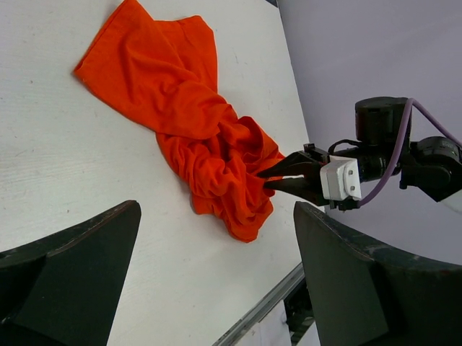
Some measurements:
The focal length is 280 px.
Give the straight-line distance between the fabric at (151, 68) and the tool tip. I'd put it at 314 mm.
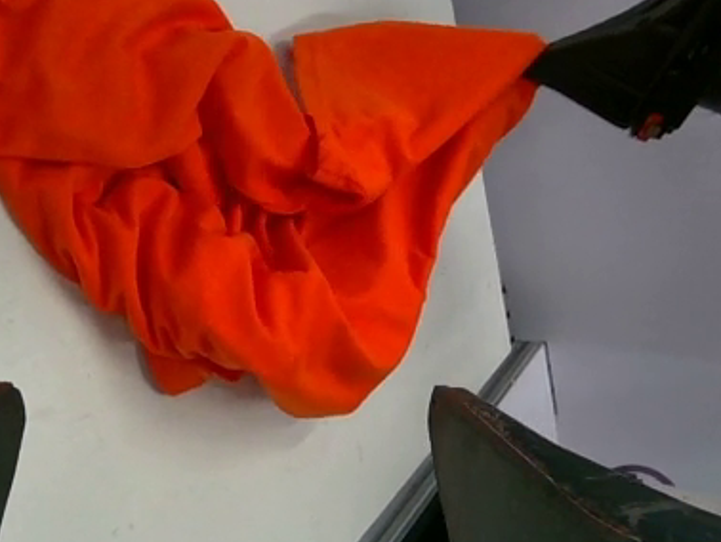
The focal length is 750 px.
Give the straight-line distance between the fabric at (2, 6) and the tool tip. I'd put it at 232 mm.
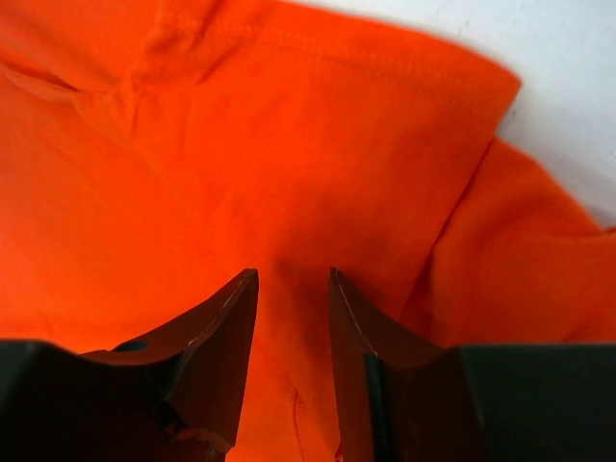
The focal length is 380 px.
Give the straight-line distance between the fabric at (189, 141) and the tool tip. I'd put it at 84 mm.
